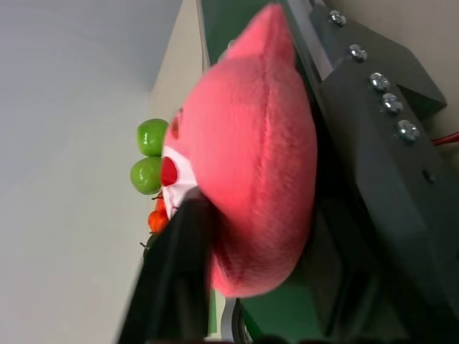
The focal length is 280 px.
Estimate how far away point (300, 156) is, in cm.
7.1
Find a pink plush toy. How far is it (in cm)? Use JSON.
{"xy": [239, 142], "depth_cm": 7.1}
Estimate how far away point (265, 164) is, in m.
0.068
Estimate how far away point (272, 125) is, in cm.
6.8
